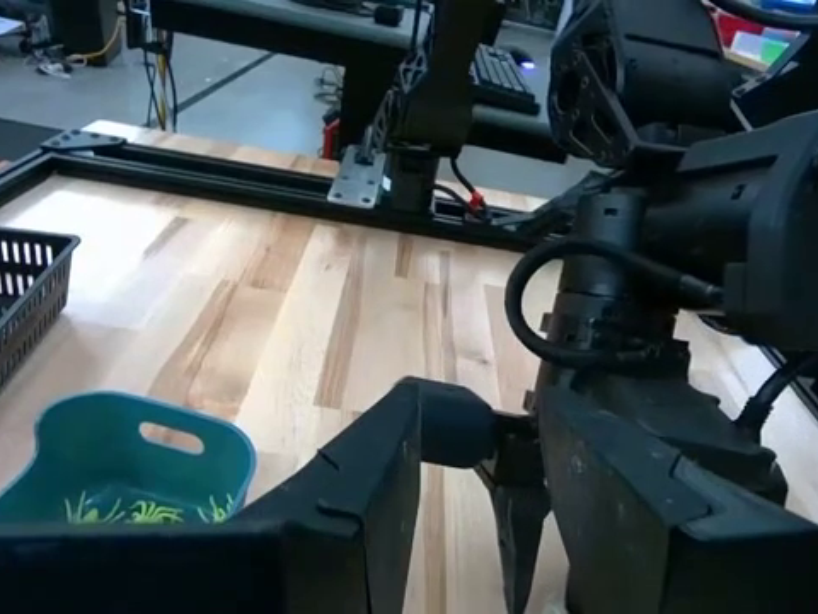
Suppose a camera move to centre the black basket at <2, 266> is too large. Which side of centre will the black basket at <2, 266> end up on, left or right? Right
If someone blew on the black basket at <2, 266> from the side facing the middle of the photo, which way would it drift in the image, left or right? Left
